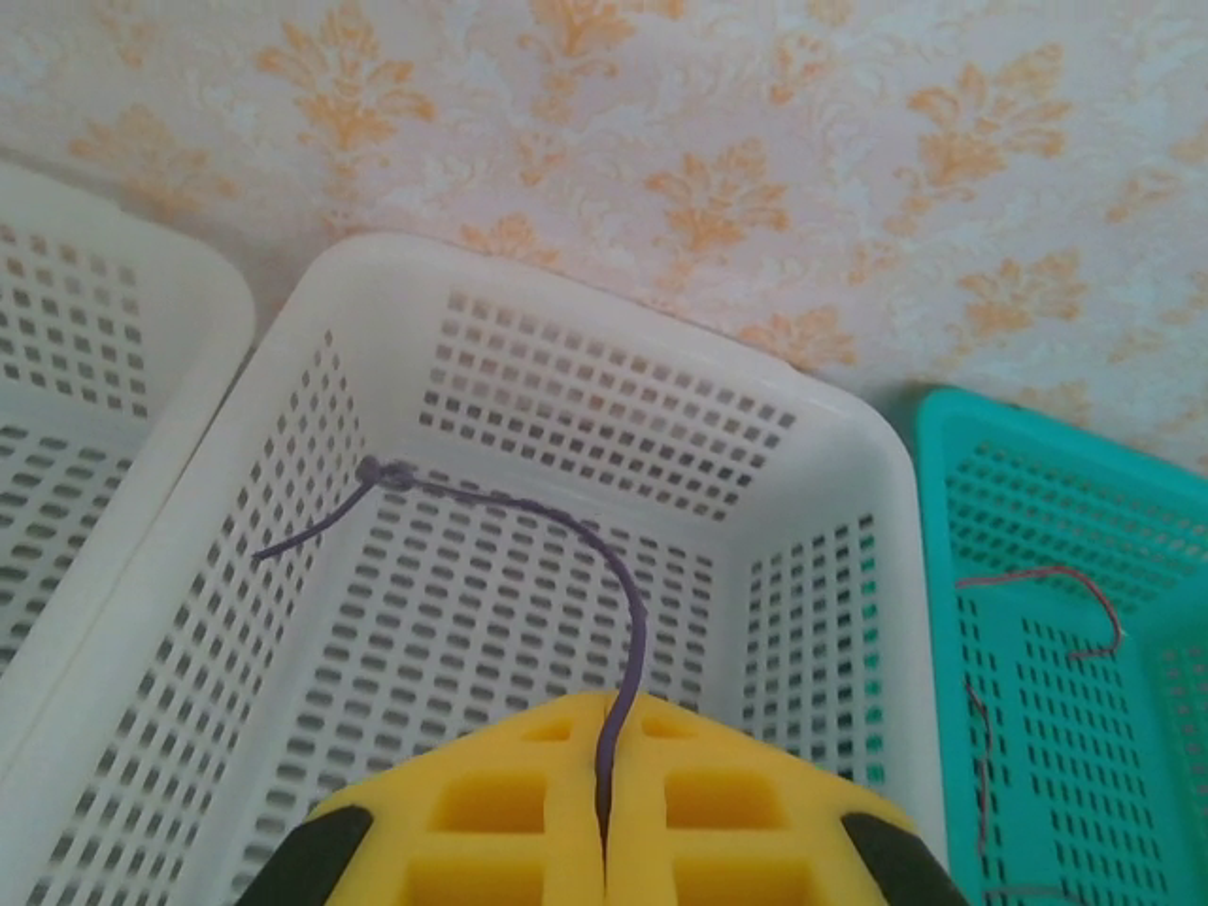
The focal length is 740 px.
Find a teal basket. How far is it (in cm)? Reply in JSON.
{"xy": [1097, 812], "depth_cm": 38.4}
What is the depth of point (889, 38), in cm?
23.2
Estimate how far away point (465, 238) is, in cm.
31.1
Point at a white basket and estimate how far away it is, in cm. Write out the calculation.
Location: (236, 687)
Edge pixels: (122, 582), (916, 526)
Span in pixels = √((916 − 122)² + (582 − 526)²) = 796 px
Actual span ≈ 28.4 cm
Depth = focal length × actual span ÷ span in pixels = 740 × 28.4 ÷ 796 = 26.4 cm
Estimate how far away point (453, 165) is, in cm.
28.1
